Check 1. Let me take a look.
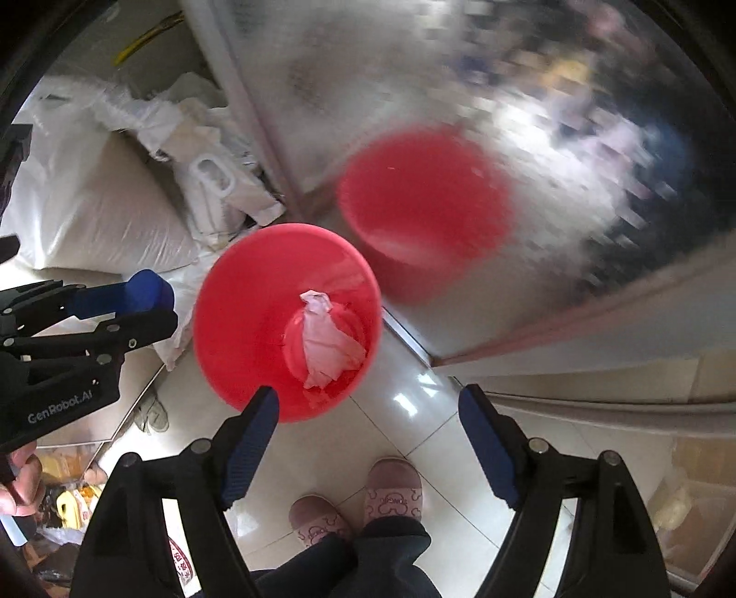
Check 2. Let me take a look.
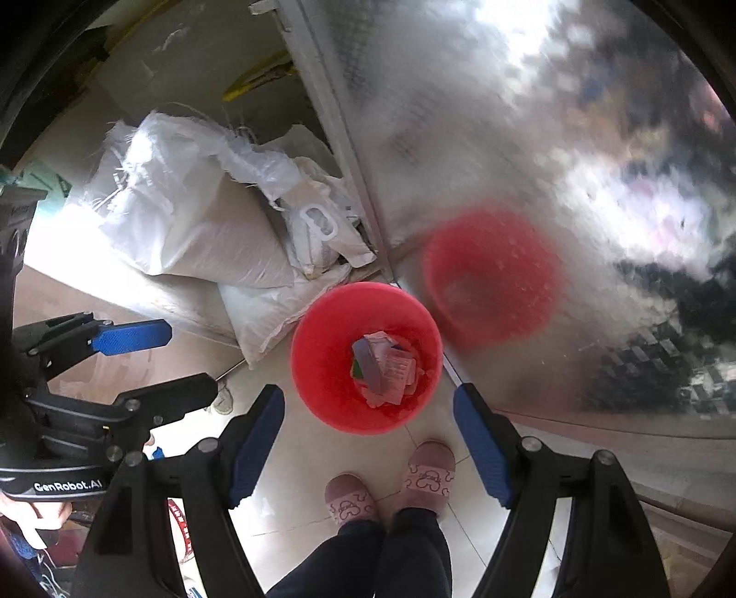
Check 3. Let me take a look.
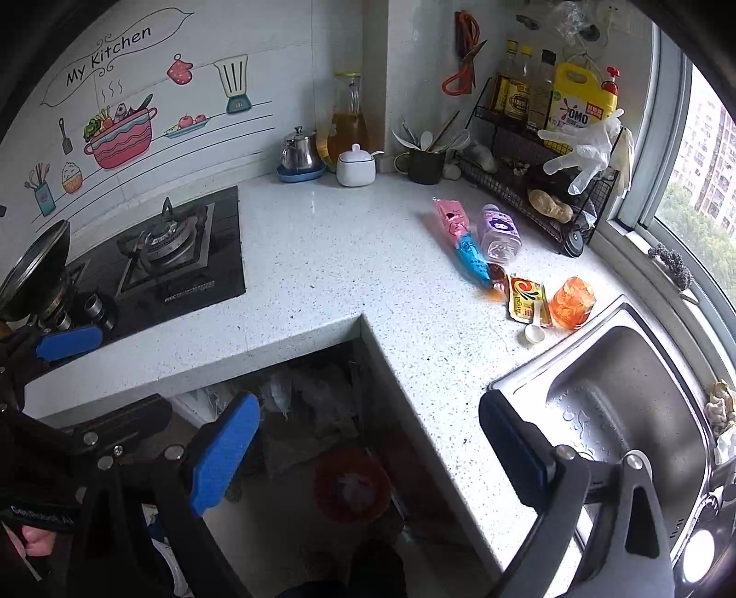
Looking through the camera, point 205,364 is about 11 in away.
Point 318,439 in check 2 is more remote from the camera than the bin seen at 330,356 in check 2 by 4 in.
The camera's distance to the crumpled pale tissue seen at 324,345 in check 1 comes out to 17 in.
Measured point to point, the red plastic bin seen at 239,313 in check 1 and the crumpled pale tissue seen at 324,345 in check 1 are 6 in apart.
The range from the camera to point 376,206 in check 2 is 13 in.
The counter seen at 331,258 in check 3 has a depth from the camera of 16 in.
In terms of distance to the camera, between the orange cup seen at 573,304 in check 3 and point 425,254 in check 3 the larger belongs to point 425,254 in check 3.
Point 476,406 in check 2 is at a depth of 4 in.
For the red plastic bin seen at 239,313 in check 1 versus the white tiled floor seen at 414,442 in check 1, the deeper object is the white tiled floor.
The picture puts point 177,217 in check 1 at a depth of 13 in.
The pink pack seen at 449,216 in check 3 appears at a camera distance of 17 in.
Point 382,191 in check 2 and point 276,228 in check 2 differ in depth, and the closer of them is point 382,191 in check 2.
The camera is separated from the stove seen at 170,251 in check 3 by 16 in.
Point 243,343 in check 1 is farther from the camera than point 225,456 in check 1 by 13 in.
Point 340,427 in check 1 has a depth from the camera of 19 in.
